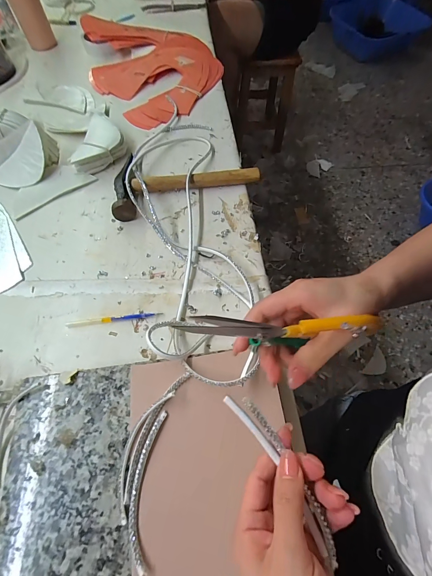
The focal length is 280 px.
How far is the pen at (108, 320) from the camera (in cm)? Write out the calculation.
Opposite edges: (66, 325), (160, 314)
Physical size parallel to the image plane ≈ 12.3 cm
Size in the image = √((160 - 66)² + (325 - 314)²) = 95 px
Distance from the camera = focal length · physical size / size in the image = 280 · 12.3 / 95 = 36.3 cm
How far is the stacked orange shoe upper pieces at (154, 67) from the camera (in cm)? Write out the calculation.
Opposite edges: (89, 73), (223, 73)
Physical size parallel to the image plane ≈ 29.2 cm
Size in the image = 223 - 89 = 134 px
Distance from the camera = focal length · physical size / size in the image = 280 · 29.2 / 134 = 61.0 cm
